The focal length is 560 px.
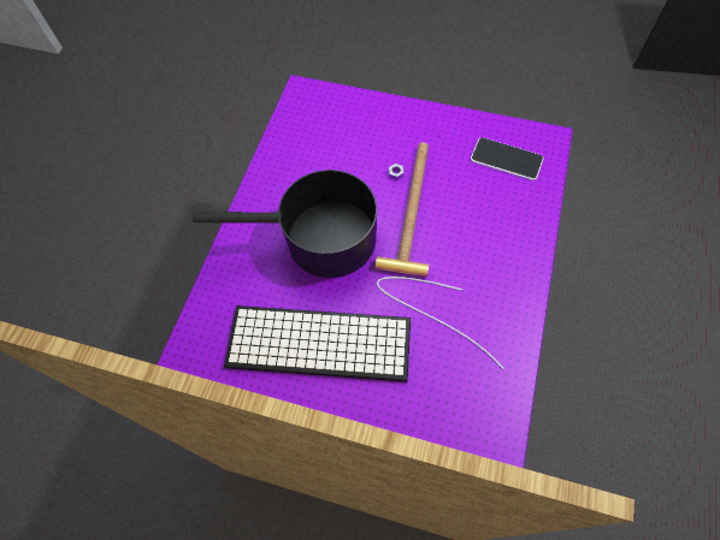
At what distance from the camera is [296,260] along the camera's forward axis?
3.870ft

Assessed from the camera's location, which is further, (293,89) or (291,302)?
(293,89)

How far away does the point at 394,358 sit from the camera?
3.570 ft

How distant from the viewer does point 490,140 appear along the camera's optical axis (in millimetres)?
1327

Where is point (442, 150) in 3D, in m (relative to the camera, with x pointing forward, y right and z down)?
(1.328, 0.196, -0.283)

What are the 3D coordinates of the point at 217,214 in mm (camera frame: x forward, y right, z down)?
(1105, -282, -109)

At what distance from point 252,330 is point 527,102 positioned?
1.762 meters

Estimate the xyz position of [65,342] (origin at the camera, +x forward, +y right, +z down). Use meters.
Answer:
(0.627, -0.328, 0.080)

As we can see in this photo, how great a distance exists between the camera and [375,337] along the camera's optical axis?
3.629 ft

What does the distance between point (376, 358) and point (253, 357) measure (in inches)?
9.43

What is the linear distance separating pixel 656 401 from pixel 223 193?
1708 mm

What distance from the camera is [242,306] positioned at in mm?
1151

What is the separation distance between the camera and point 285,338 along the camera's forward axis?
111.5cm

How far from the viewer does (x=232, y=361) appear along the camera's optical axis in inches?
43.07

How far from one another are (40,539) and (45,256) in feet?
3.214

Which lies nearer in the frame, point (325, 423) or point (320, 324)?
point (325, 423)

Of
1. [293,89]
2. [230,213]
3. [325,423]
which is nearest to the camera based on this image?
[325,423]

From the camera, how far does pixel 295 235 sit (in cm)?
123.2

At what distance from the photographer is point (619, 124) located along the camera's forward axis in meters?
2.298

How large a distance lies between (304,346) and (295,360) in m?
0.031

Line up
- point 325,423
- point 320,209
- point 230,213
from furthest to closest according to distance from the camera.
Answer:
point 320,209 > point 230,213 > point 325,423

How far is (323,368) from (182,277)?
1.138 metres

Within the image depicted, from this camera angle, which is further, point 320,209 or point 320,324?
point 320,209
